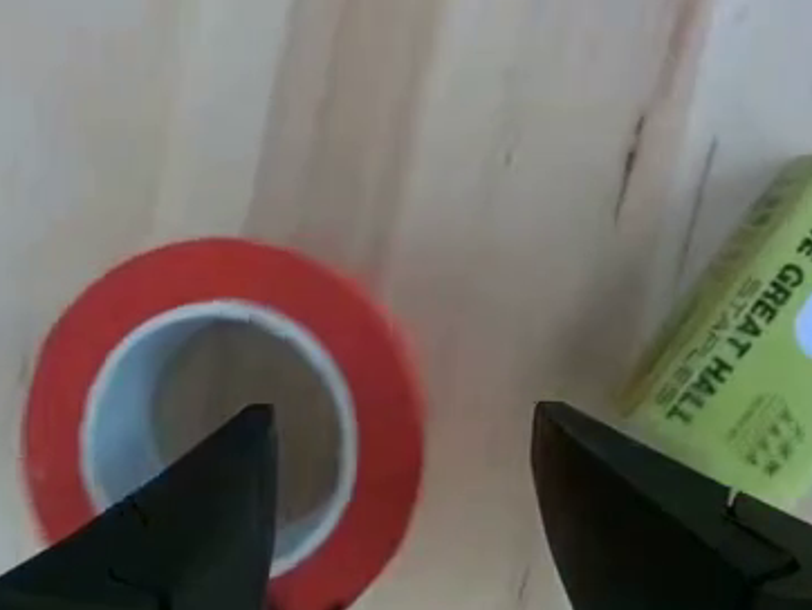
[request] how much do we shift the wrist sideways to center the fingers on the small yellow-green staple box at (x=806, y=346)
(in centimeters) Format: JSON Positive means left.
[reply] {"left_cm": -5.4}
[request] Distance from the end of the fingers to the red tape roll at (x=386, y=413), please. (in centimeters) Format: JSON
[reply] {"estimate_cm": 1.1}
